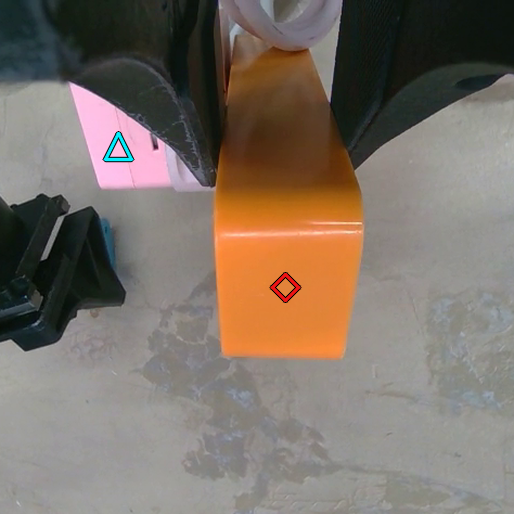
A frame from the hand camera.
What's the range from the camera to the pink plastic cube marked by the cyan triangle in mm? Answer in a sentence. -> Measured from the camera, the pink plastic cube marked by the cyan triangle is 185 mm away.
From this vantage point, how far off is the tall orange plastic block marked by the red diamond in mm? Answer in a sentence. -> From where the picture was taken, the tall orange plastic block marked by the red diamond is about 100 mm away.
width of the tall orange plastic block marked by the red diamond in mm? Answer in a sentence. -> The tall orange plastic block marked by the red diamond is approximately 30 mm in width.
